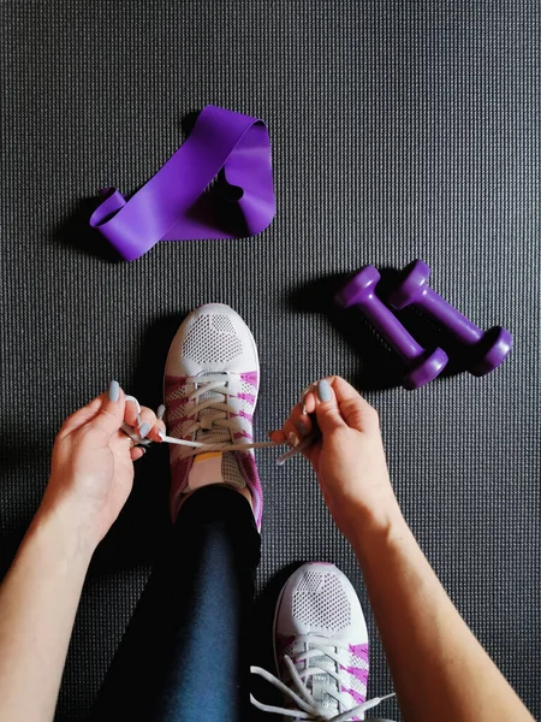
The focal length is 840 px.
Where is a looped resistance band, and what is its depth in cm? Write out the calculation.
Pixel: (191, 190)
Opposite edges: (110, 241), (268, 147)
Apparent size = √((268 − 110)² + (241 − 147)²) = 184 px
Physical size ≈ 19.6 cm
Depth = focal length × physical size ÷ apparent size = 840 × 19.6 ÷ 184 = 89.5 cm
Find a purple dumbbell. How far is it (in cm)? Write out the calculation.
Pixel: (392, 329)
Opposite edges: (351, 279), (433, 378)
Apparent size = √((433 − 351)² + (378 − 279)²) = 129 px
Physical size ≈ 13.2 cm
Depth = focal length × physical size ÷ apparent size = 840 × 13.2 ÷ 129 = 86.0 cm
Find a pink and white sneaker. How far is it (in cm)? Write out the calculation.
Pixel: (212, 404)
Opposite edges: (212, 303), (257, 527)
Apparent size = √((257 − 212)² + (527 − 303)²) = 228 px
Physical size ≈ 24.0 cm
Depth = focal length × physical size ÷ apparent size = 840 × 24.0 ÷ 228 = 88.4 cm
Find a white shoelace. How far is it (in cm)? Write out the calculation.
Pixel: (214, 425)
Opposite edges: (128, 398), (310, 442)
Apparent size = √((310 − 128)² + (442 − 398)²) = 187 px
Physical size ≈ 19.5 cm
Depth = focal length × physical size ÷ apparent size = 840 × 19.5 ÷ 187 = 87.6 cm
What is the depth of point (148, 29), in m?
0.91
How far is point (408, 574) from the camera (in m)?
0.67
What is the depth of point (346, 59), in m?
0.91
